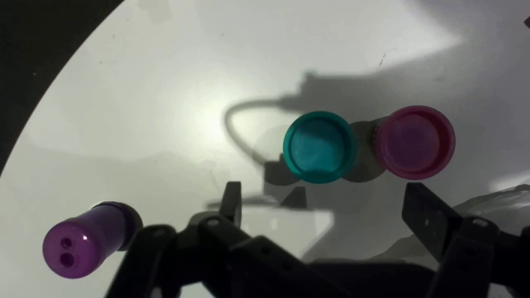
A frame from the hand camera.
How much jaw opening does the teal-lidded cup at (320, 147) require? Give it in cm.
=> Approximately 5.1 cm
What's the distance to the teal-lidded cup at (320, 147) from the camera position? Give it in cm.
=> Approximately 21.5 cm
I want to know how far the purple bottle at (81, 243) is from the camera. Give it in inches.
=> Approximately 8.9 in
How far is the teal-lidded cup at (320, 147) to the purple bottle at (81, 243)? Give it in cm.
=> Approximately 19.1 cm
